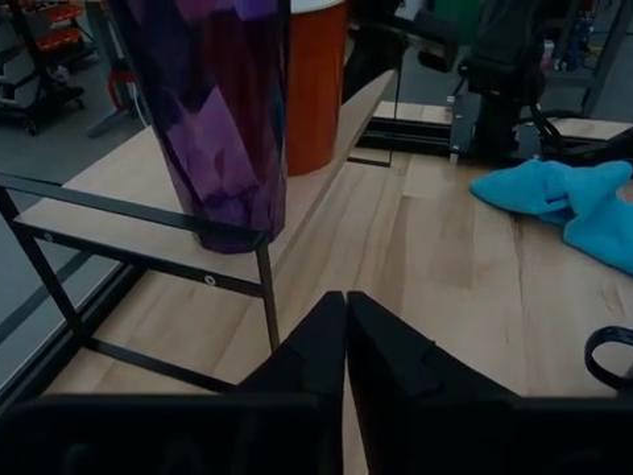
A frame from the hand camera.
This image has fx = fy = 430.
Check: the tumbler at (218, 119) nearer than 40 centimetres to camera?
yes
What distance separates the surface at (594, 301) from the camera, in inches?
16.3 inches
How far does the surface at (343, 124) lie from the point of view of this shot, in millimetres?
399 millimetres
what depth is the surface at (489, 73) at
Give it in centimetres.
53.5 centimetres
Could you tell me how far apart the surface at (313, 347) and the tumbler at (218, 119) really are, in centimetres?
15.4 centimetres
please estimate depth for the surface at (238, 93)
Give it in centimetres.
19.3 centimetres
